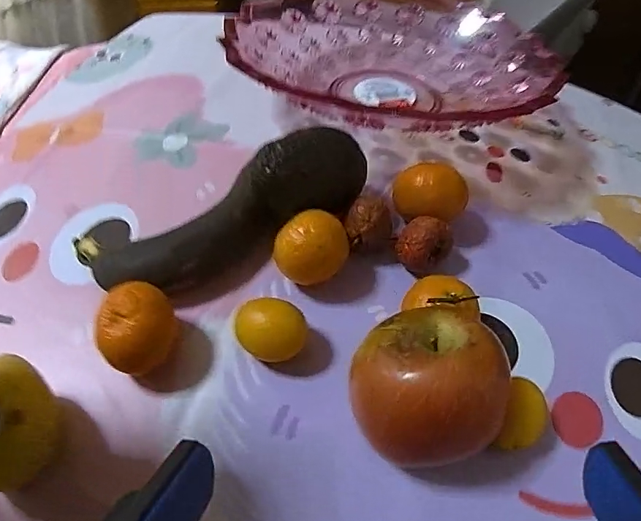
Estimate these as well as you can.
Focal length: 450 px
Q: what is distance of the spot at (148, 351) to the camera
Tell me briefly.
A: Close to 0.197 m.
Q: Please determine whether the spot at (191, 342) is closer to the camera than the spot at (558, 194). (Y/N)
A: Y
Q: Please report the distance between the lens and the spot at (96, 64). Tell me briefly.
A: 0.441 m or so.
